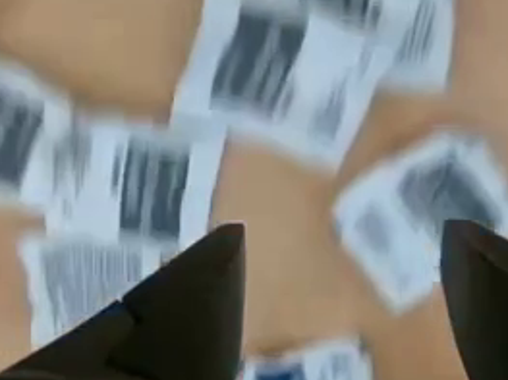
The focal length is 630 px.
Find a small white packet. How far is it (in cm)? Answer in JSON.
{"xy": [443, 182], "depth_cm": 19.5}
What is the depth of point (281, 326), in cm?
22.2
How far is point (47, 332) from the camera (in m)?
0.222
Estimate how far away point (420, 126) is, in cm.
19.1
